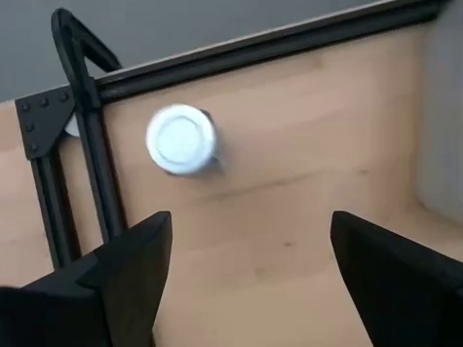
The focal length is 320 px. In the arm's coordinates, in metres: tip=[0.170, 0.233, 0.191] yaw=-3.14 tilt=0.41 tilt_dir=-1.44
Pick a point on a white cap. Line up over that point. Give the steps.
White cap: pixel (180, 131)
Where the gripper would land: (243, 206)
Offset right in the picture ≈ -0.040 m
Offset up in the picture ≈ 0.052 m
Picture right, in the arm's axes = (cos(yaw), sin(yaw)) = (cos(-3.14), sin(-3.14)) = (-1.000, -0.002)
Picture up, in the arm's axes = (-sin(yaw), cos(yaw)) = (0.002, -1.000)
Move = offset right × picture right + offset up × picture up = -0.040 × (-1.000, -0.002) + 0.052 × (0.002, -1.000) = (0.040, -0.052) m
Target = tip + move = (0.170, 0.233) + (0.040, -0.052) = (0.210, 0.181) m
Length of the move = √(0.040² + (-0.052)²) = 0.066 m
Already lined up (within 0.02 m)? 0.066 ≥ 0.02, so no
